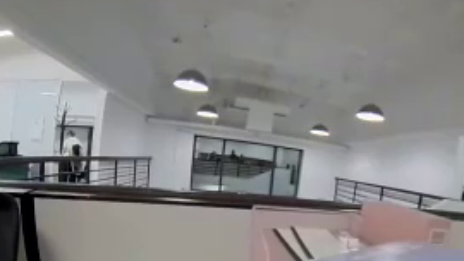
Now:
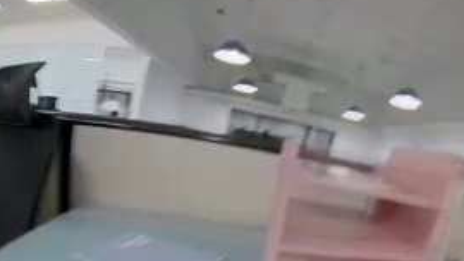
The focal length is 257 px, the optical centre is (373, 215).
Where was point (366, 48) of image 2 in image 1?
[327, 66]
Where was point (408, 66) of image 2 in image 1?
[370, 82]
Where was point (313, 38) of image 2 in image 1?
[273, 60]
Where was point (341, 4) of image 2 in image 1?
[298, 24]
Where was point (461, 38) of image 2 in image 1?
[420, 49]
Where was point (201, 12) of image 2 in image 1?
[158, 42]
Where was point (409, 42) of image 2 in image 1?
[369, 56]
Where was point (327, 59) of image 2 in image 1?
[288, 79]
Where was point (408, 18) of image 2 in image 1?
[366, 33]
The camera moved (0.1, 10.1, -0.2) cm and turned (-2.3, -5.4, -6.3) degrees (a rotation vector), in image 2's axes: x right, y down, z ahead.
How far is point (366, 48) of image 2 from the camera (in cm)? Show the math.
Same point in image 1: (327, 66)
Lens distortion: too large to triangulate
Depth ≈ 440.6 cm
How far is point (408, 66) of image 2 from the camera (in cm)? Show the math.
Same point in image 1: (370, 82)
Lens distortion: too large to triangulate
Depth ≈ 475.8 cm
